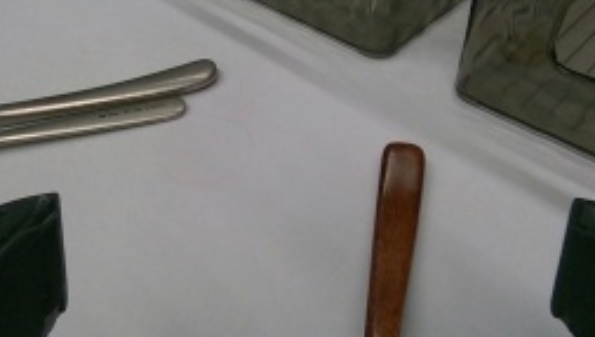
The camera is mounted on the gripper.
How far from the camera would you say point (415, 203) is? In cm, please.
18.0 cm
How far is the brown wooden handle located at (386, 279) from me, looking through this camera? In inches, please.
6.3 in
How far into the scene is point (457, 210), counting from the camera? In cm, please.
18.4 cm
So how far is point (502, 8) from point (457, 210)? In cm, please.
7.5 cm
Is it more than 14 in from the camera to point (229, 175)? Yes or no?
No
